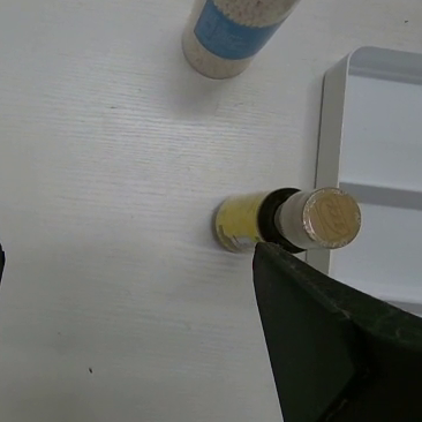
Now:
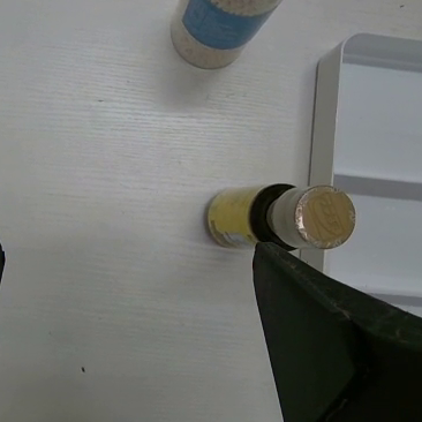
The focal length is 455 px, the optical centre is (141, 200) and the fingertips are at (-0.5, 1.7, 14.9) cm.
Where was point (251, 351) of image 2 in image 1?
[256, 354]
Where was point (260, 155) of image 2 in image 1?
[267, 162]
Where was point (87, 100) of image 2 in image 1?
[99, 107]
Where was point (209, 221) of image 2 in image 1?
[217, 226]
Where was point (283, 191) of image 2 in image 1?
[290, 194]
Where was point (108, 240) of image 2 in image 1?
[116, 243]
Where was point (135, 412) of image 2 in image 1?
[139, 414]
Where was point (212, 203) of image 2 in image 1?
[220, 208]
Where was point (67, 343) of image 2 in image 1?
[73, 344]
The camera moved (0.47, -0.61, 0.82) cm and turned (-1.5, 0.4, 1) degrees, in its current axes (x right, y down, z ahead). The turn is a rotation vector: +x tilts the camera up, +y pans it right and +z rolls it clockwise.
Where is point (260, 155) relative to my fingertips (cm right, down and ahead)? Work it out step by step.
Match in image 1: (267, 162)
Lens distortion: small
Corrected for the turn = (267, 162) rotated by (1.5, -0.4, -1) degrees = (263, 148)
Parallax in y = 148 − 155 = -7 px, too small to triangulate
Depth ≈ 34.7 cm
Right of the camera = (x − centre x) × depth ÷ focal length = (260 − 141) × 34.7 ÷ 455 = 9.1 cm
Down from the camera = (y − centre y) × depth ÷ focal length = (155 − 200) × 34.7 ÷ 455 = -3.4 cm
Offset = (right, down, depth) − fingertips = (9.1, -3.4, 34.7) − (-0.5, 1.7, 14.9) = (9.6, -5.1, 19.8) cm
Between the fingers? no
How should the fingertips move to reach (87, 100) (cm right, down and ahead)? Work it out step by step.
Match in image 1: (99, 107)
Lens distortion: small
Corrected for the turn = (99, 107) rotated by (1.5, -0.4, -1) degrees = (94, 95)
Parallax in x = 94 − 87 = 7 px, too small to triangulate
Depth ≈ 34.0 cm
Right of the camera = (x − centre x) × depth ÷ focal length = (87 − 141) × 34.0 ÷ 455 = -4.0 cm
Down from the camera = (y − centre y) × depth ÷ focal length = (100 − 200) × 34.0 ÷ 455 = -7.5 cm
Offset = (right, down, depth) − fingertips = (-4.0, -7.5, 34.0) − (-0.5, 1.7, 14.9) = (-3.5, -9.2, 19.1) cm
Between the fingers? no
